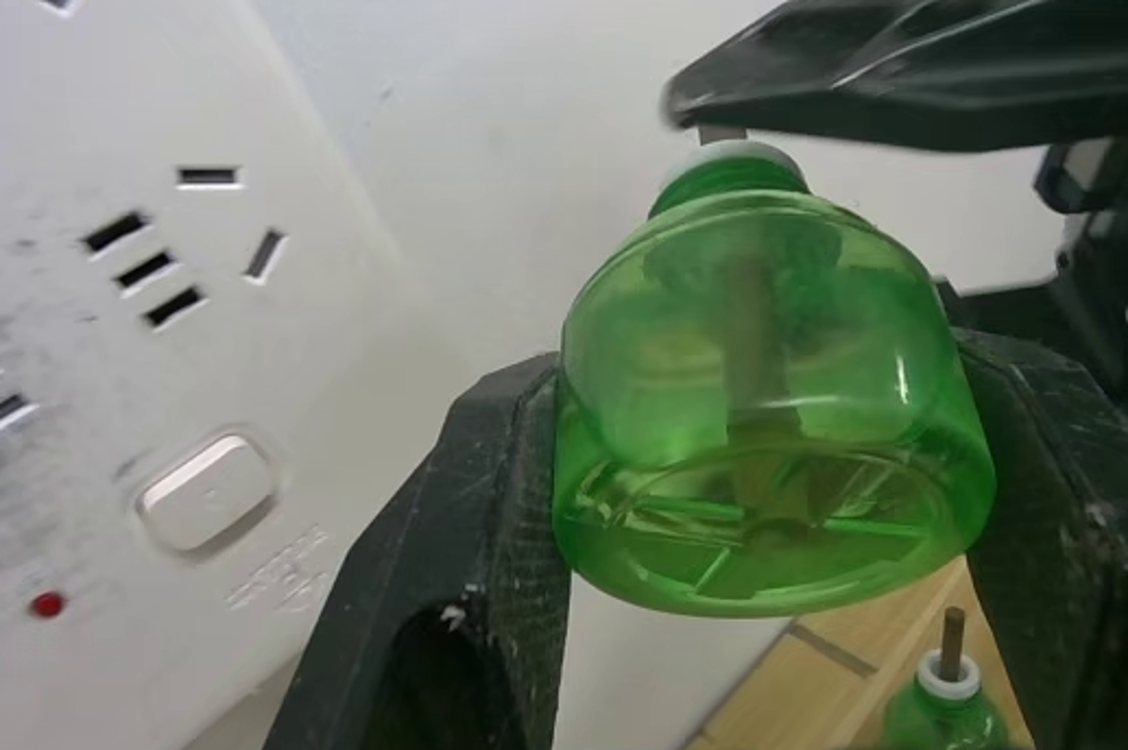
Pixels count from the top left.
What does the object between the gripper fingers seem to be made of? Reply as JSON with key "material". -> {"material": "clear plastic"}
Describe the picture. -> A black gripper holds a translucent green container with a brown stick inside near a white panel with small slots, while a similar green container with a stick in its white-rimmed neck is seen below.
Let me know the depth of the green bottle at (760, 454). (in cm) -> ~7.4 cm
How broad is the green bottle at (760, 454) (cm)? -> ~3.9 cm
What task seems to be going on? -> Gripping and moving a container
